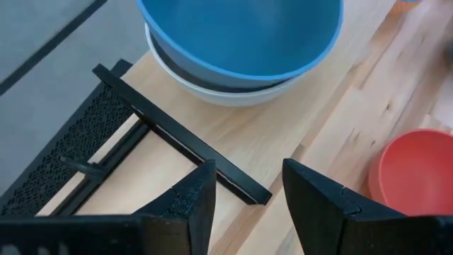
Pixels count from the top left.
Is the closest approach of the TCP's axis to the white bowl at (226, 95) within 4.8 cm?
yes
Along the approach axis only, how far from the fingertips to the white bowl at (226, 95)? Measure in centimeters. Number only.
7.7
